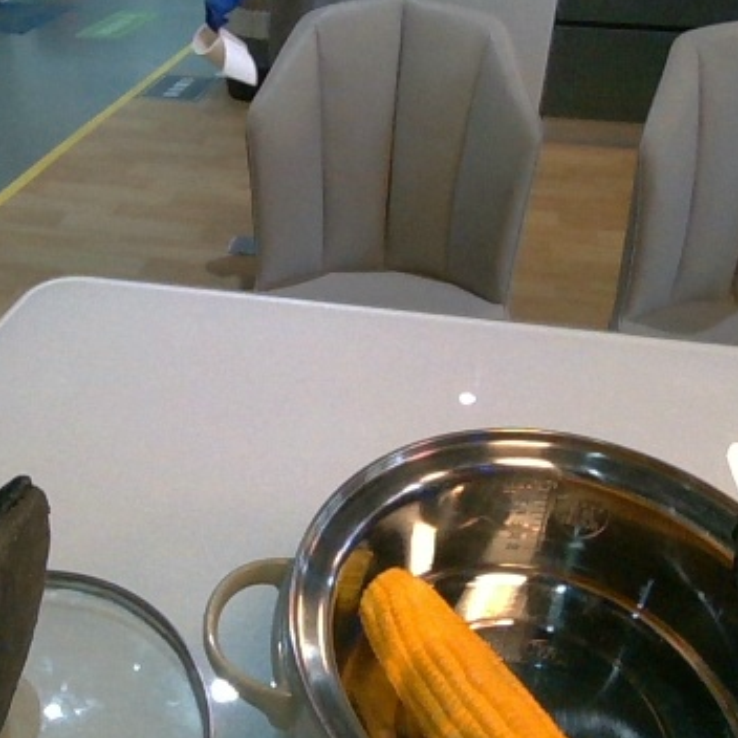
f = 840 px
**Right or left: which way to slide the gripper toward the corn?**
Should be right.

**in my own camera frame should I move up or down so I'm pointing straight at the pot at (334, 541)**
Down, in its own frame.

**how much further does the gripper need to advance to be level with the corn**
About 5.4 inches.

